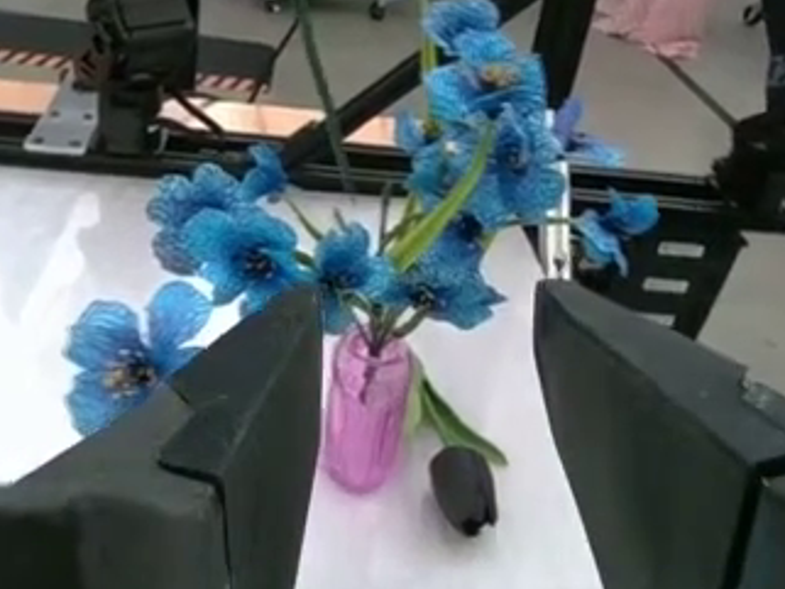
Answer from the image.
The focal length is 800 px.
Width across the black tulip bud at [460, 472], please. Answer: Maybe 0.03 metres.
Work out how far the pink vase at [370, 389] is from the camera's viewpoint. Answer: Somewhere near 0.42 metres.
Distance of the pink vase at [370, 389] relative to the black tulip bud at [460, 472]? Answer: Somewhere around 0.07 metres.
